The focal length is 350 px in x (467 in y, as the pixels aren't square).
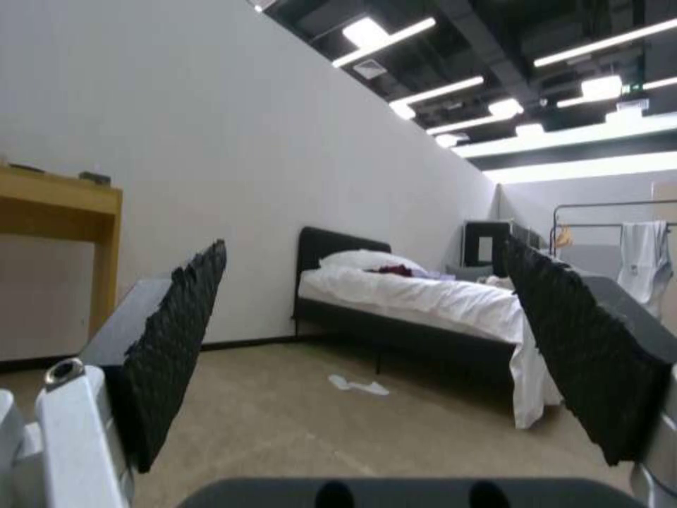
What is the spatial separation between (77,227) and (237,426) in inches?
49.44

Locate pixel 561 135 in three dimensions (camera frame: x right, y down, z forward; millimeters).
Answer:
(5007, -1961, 7726)

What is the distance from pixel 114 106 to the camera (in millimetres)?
2135

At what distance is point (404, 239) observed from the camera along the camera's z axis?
14.543ft

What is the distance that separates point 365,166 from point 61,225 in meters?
2.775

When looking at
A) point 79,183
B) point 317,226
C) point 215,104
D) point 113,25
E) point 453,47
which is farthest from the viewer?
point 453,47

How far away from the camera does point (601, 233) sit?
5.145m

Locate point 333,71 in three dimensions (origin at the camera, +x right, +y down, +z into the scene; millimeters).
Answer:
(-71, -1363, 3475)

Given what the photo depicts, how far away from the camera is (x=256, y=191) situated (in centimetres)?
286.8

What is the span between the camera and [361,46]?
5.994 m

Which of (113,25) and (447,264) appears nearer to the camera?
(113,25)

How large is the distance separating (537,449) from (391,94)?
6938 mm

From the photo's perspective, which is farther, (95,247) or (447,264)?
(447,264)

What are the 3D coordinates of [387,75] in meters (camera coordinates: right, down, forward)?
(0.986, -2.751, 7.153)

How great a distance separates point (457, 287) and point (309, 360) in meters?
1.154

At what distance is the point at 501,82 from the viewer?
682.7cm

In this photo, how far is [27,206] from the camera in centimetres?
168.3

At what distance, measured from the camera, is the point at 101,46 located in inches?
81.73

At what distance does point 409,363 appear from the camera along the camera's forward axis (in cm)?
282.4

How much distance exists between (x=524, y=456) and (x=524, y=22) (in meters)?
5.963

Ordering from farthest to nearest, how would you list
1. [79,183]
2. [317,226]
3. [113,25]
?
1. [317,226]
2. [113,25]
3. [79,183]

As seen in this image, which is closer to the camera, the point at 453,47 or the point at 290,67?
the point at 290,67

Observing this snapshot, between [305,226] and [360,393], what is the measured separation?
59.85 inches
